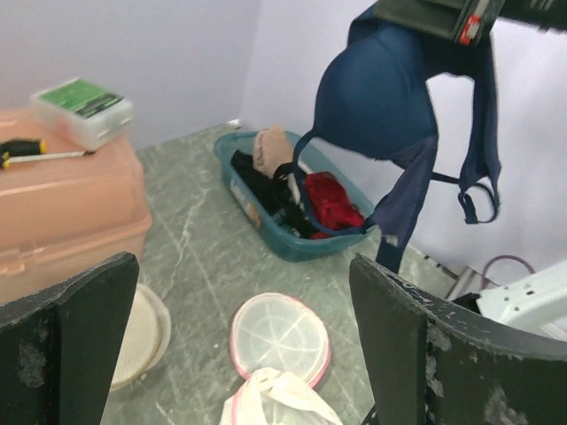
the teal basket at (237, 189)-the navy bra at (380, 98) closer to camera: navy bra
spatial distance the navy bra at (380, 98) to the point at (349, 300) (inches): 16.7
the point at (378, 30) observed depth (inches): 14.6
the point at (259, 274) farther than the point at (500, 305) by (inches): 6.3
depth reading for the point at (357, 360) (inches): 24.3
